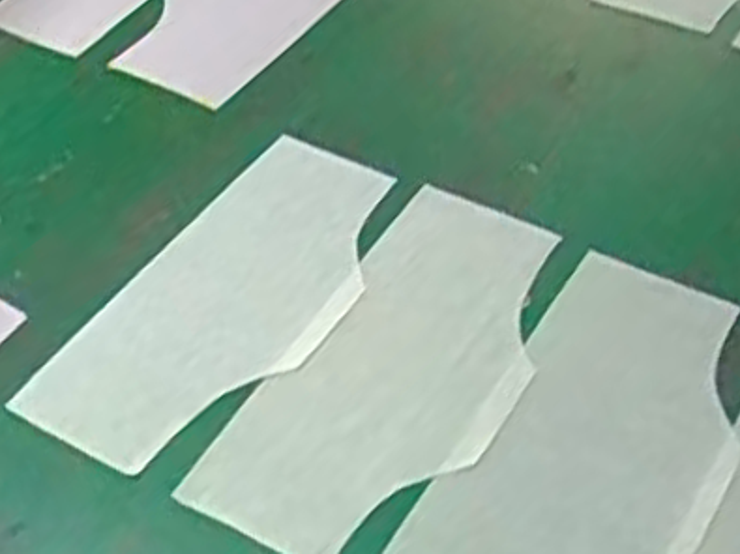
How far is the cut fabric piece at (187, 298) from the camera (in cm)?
78.9
